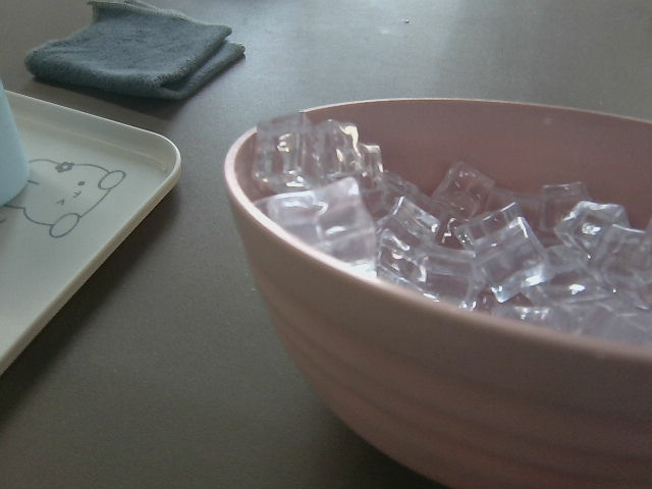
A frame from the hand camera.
**Can you measure the spot at pixel 267,46 to the spot at pixel 84,196? (in inches)**
8.6 inches

**What's the extra depth of the spot at pixel 110,48 beyond the spot at pixel 208,221? (in inches)**
4.0 inches

**How distant is the spot at pixel 208,221 from the spot at pixel 318,425? (in inches)**
5.2 inches

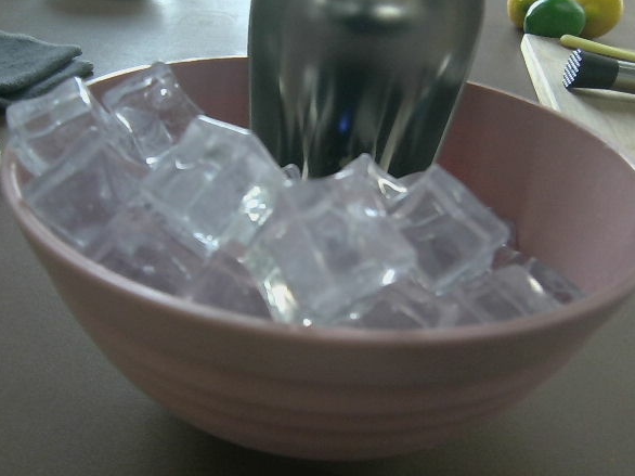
**Can you measure the spot at pixel 328,103 to the spot at pixel 542,224? (in inches)**
3.8 inches

**What's the extra depth of the spot at pixel 109,380 beyond the spot at pixel 453,421? (in inches)**
3.3 inches

**How distant is the spot at pixel 280,130 from the spot at pixel 109,380? (in inches)**
4.8 inches

